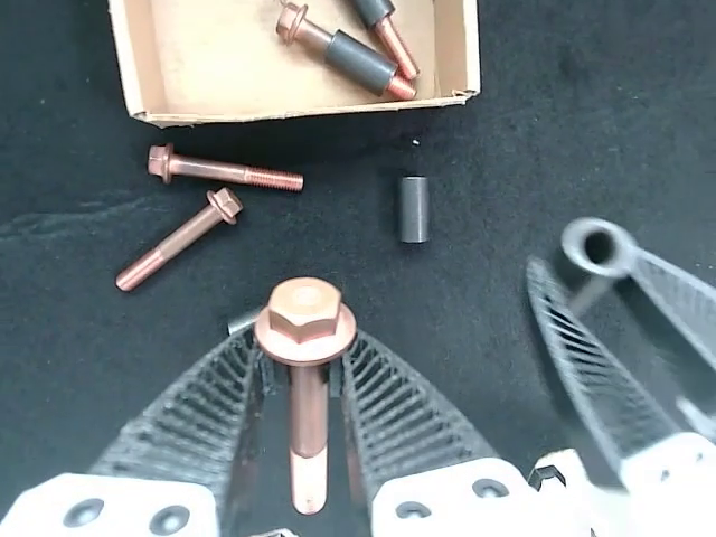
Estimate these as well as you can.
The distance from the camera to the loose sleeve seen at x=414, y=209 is 10.3 inches.
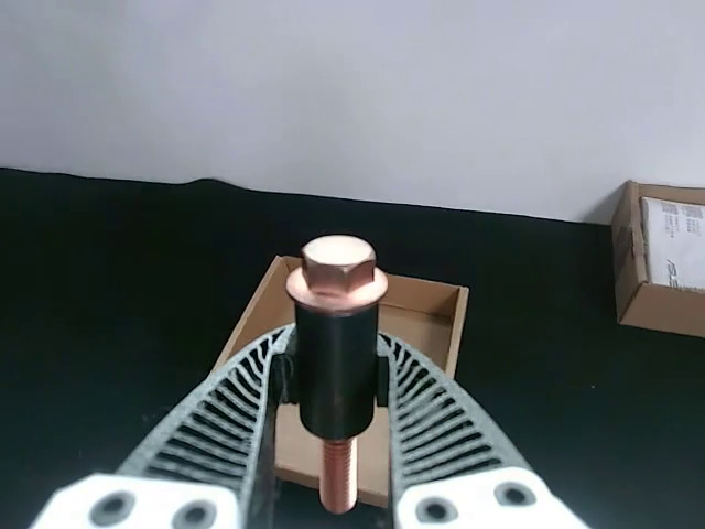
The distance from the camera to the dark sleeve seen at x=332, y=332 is 4.3 inches.
